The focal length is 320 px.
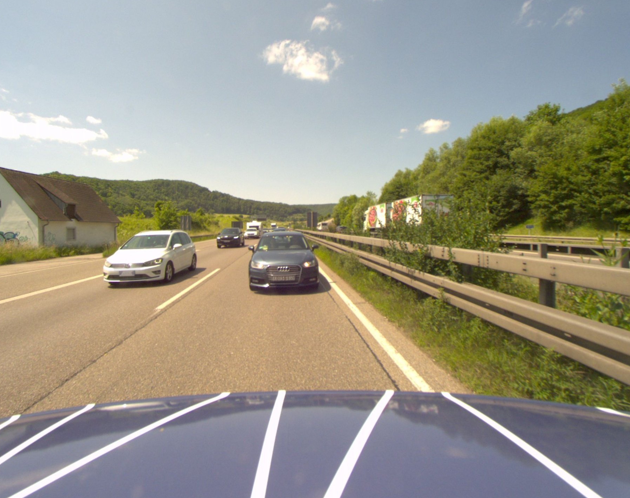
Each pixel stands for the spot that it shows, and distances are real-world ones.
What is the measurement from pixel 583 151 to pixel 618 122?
2643 mm

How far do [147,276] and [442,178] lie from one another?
167 ft

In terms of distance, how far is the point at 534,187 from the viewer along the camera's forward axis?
107 feet

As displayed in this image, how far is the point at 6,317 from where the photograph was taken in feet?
19.6

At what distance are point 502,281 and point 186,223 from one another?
42.2 metres

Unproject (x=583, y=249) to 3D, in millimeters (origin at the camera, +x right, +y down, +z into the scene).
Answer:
(16862, -56, 22353)

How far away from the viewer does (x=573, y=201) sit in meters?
28.9

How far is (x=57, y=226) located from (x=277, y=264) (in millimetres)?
27122

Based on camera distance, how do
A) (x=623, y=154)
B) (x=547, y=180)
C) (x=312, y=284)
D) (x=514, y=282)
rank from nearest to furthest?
1. (x=514, y=282)
2. (x=312, y=284)
3. (x=623, y=154)
4. (x=547, y=180)

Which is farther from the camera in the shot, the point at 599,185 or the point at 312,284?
the point at 599,185

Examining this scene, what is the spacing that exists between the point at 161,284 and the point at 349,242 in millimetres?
6569

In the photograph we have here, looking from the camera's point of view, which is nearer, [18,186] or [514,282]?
[514,282]

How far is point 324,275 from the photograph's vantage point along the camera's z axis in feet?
35.2

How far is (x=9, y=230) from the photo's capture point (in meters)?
22.6

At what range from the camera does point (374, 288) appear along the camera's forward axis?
24.6 feet

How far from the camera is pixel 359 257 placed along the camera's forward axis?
9.52 m

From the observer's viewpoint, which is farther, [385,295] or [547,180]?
[547,180]

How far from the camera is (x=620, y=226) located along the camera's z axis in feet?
83.2

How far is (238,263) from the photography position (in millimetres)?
14519

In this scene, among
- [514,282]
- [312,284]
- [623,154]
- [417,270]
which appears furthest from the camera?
[623,154]

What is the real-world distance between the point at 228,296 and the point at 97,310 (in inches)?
111

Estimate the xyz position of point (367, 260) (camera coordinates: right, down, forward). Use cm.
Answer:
(128, 29, 848)

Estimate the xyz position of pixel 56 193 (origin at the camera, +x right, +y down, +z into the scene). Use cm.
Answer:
(-2279, -481, 2545)
